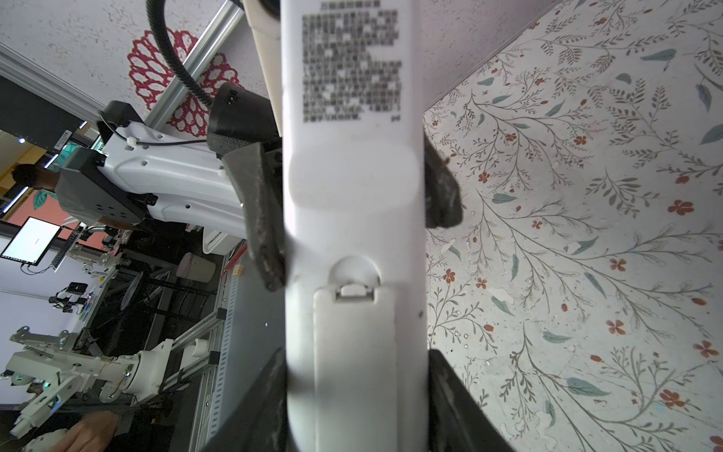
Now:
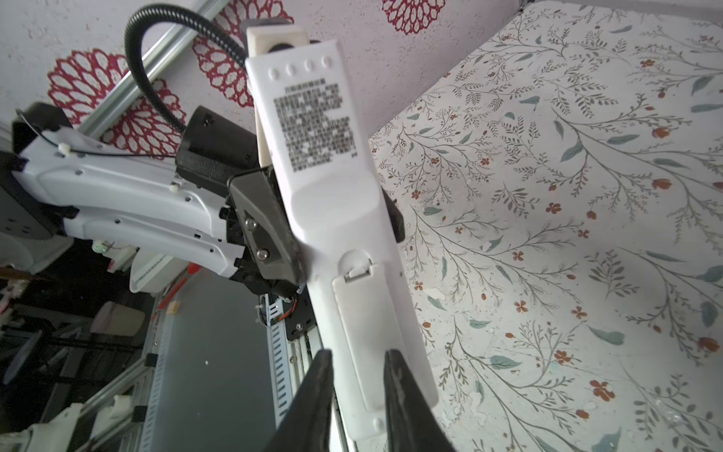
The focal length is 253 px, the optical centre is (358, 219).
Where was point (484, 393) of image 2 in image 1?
[556, 416]
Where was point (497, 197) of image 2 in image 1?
[594, 187]
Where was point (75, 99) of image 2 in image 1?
[151, 78]
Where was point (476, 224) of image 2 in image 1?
[562, 219]
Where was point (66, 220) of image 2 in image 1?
[149, 207]
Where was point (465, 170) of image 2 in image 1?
[551, 150]
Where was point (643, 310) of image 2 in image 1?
out of view
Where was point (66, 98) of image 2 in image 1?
[143, 78]
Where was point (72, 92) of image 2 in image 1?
[148, 72]
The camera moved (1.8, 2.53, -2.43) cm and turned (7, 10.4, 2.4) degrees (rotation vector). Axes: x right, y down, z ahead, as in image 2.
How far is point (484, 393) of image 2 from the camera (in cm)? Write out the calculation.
In image 1: (556, 416)
Lens distortion: small, but non-square pixels can throw off triangulation
Depth by eye ≈ 28.8 cm
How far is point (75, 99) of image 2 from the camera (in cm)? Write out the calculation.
In image 1: (151, 78)
Lens distortion: small, but non-square pixels can throw off triangulation
Depth by eye ≈ 46.7 cm
